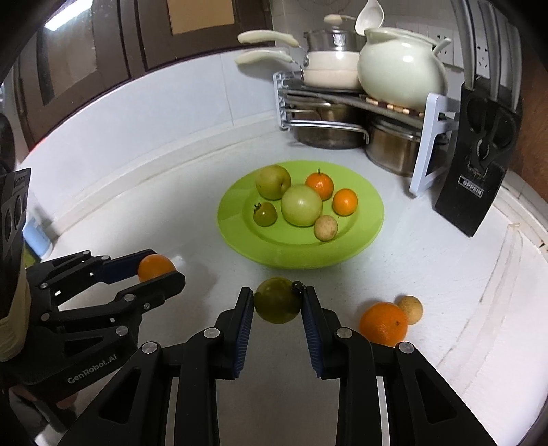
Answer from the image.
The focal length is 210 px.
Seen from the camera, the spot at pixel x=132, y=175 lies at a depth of 16 in.
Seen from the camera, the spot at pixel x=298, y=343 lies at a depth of 6 in.
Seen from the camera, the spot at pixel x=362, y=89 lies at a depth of 12 in.
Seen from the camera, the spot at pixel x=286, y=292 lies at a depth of 4 in.
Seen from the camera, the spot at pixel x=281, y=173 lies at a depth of 11 in.
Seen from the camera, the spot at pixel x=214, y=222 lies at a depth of 11 in.
